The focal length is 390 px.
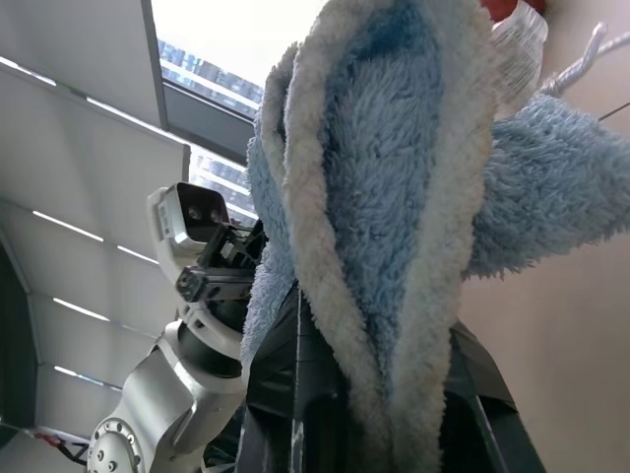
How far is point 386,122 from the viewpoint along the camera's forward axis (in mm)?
65

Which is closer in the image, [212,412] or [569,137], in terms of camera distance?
[569,137]

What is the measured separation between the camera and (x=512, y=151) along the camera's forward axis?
0.253ft

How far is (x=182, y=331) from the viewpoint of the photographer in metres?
0.218

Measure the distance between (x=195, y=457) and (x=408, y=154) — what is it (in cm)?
24.3

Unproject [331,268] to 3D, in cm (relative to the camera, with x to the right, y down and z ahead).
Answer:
(0.3, 0.5, 6.2)

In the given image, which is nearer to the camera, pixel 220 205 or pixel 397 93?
pixel 397 93

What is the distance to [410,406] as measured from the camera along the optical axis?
2.21 inches

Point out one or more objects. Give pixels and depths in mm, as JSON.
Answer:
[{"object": "towel", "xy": [395, 197], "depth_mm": 63}]

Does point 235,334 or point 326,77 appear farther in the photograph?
point 235,334

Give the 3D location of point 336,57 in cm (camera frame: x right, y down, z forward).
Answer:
(0.4, -3.1, 6.6)

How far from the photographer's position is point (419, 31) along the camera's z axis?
0.062 metres

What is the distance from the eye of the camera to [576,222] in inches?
2.79

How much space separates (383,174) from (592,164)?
40 mm

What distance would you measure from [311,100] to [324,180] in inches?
0.54

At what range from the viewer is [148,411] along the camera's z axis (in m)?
0.215

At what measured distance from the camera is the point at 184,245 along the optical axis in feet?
0.691
